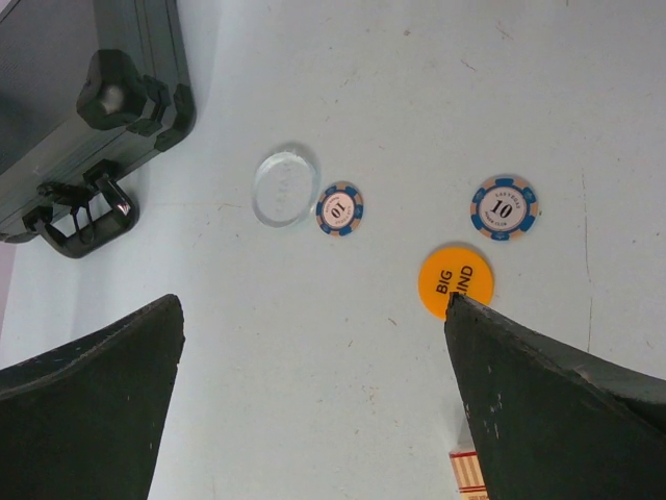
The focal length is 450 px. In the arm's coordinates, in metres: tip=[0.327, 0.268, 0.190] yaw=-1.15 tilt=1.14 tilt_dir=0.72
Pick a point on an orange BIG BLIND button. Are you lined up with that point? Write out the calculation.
Orange BIG BLIND button: pixel (456, 273)
Spot straight below the gripper: (460, 314)
Gap right in the image ≈ 0.000 m
Gap up in the image ≈ 0.026 m
Image right, in the arm's axes = (cos(yaw), sin(yaw)) = (cos(-1.15), sin(-1.15)) = (0.408, -0.913)
Image up, in the arm's axes = (-sin(yaw), cos(yaw)) = (0.913, 0.408)
Move = gap right × image right + gap up × image up = 0.000 × (0.408, -0.913) + 0.026 × (0.913, 0.408) = (0.024, 0.011) m
Goal = tip + move = (0.327, 0.268) + (0.024, 0.011) = (0.351, 0.279) m
Length of the move = √(0.024² + 0.011²) = 0.026 m
Lined up (within 0.02 m)? 0.026 ≥ 0.02, so no
